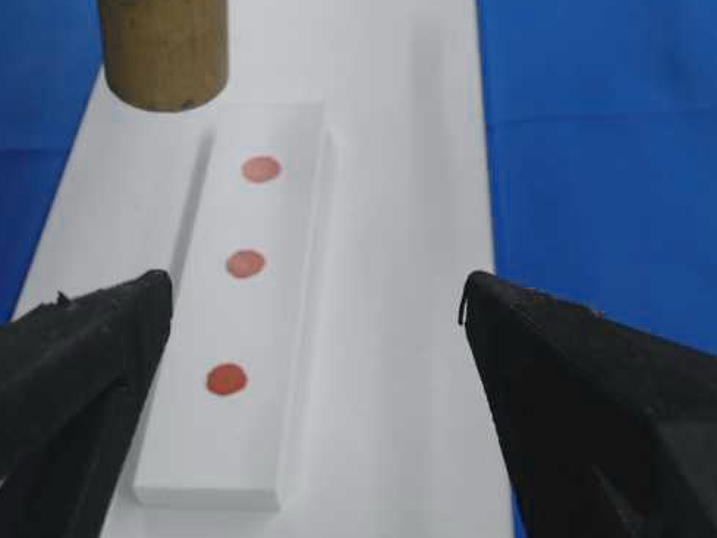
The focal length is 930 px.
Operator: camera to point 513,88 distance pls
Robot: About 520 millimetres.
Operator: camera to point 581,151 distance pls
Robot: About 485 millimetres.
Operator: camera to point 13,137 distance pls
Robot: About 528 millimetres.
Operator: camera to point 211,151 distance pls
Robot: About 471 millimetres.
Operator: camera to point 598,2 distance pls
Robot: About 565 millimetres.
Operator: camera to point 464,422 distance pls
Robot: About 379 millimetres.
